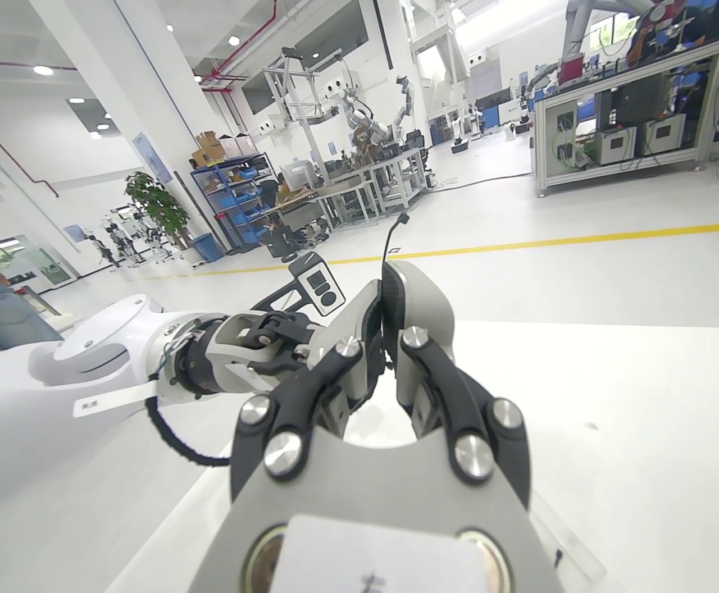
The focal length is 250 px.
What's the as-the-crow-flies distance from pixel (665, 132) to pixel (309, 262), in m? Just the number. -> 3.37
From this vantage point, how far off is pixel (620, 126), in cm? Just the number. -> 233
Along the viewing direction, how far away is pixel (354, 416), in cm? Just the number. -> 40
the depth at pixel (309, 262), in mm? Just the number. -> 262
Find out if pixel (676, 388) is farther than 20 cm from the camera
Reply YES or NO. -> YES
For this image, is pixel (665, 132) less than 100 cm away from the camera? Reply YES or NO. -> NO
